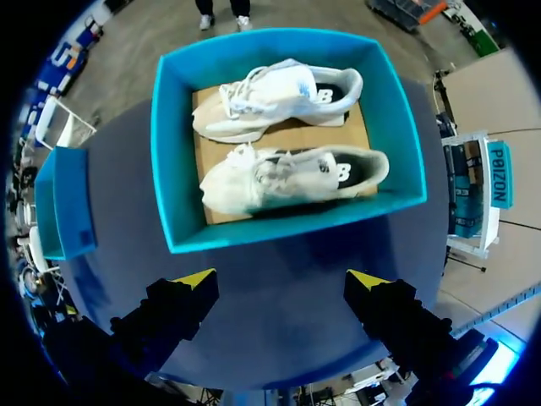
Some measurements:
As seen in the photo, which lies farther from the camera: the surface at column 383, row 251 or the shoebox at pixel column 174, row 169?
surface at column 383, row 251
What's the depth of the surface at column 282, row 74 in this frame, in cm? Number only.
20.1
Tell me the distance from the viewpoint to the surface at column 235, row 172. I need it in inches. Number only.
9.6
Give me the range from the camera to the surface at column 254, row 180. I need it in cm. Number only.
23.0
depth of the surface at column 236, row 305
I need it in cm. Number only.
34.5
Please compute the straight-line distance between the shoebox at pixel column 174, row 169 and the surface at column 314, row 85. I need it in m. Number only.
0.234
